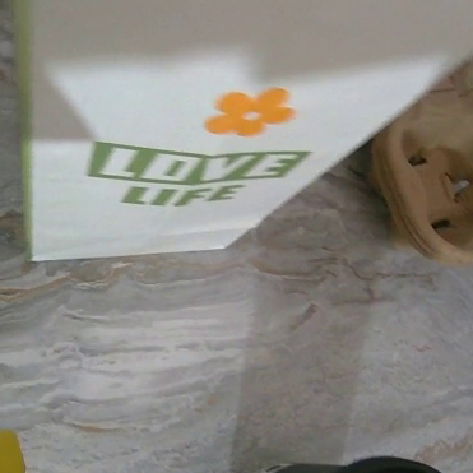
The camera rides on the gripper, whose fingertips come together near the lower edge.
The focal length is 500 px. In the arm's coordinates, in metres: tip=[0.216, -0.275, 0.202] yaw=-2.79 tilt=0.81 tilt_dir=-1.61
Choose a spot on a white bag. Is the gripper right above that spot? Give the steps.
White bag: pixel (190, 92)
Where the gripper would land: (125, 434)
Offset right in the image ~ -0.013 m, ignoring height (the point only appears right of the landing spot because of the viewpoint)
Offset up in the image ~ 0.086 m
Image right, in the arm's axes = (cos(yaw), sin(yaw)) = (cos(-2.79), sin(-2.79)) = (-0.939, -0.344)
Image up, in the arm's axes = (-sin(yaw), cos(yaw)) = (0.344, -0.939)
Move = offset right * image right + offset up * image up = -0.013 * (-0.939, -0.344) + 0.086 * (0.344, -0.939) = (0.042, -0.076) m
New position = tip + move = (0.216, -0.275) + (0.042, -0.076) = (0.258, -0.351) m
Distance to move = sqrt(0.042**2 + (-0.076)**2) = 0.087 m
Lined up (within 0.02 m)? 0.087 >= 0.02, so no
